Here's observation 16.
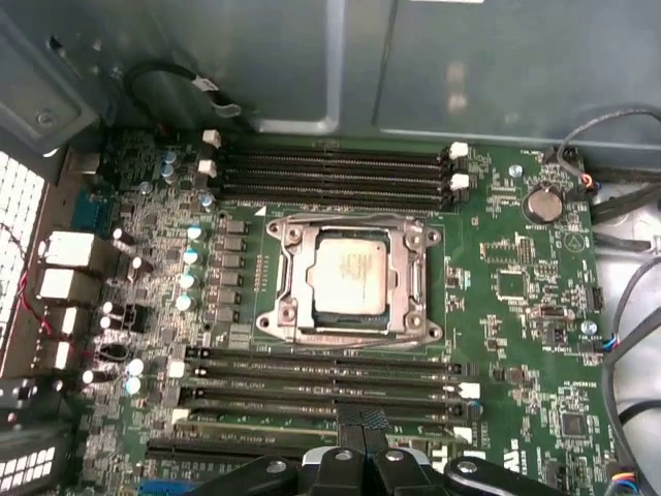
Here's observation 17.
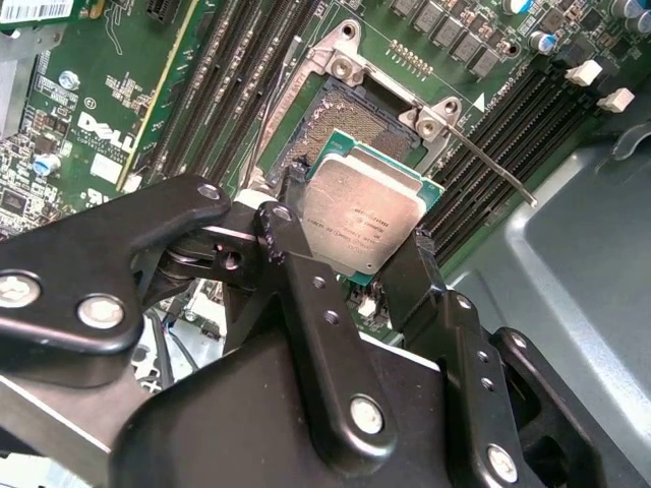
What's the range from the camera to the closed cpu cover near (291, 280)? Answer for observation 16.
It's 9.1 inches away.
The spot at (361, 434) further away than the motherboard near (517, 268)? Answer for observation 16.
Nope.
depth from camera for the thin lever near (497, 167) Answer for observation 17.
Close to 7.5 inches.
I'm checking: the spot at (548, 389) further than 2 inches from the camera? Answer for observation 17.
Yep.
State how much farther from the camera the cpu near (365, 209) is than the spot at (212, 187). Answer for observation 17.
The cpu near (365, 209) is 1.3 inches farther back.
